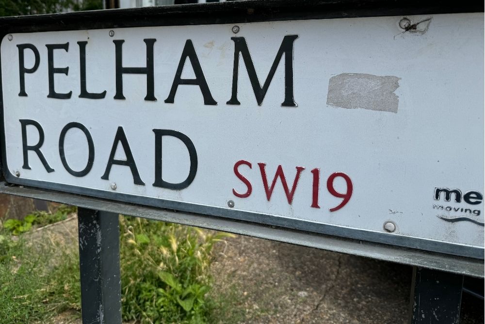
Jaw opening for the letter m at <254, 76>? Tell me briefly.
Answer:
About 90 mm, judging by the image.
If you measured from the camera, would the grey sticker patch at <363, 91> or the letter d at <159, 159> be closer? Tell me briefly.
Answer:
Going with the grey sticker patch.
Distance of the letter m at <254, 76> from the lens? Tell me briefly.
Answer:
It's roughly 867 mm from the lens.
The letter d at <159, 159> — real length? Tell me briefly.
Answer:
I'd guess 85 mm.
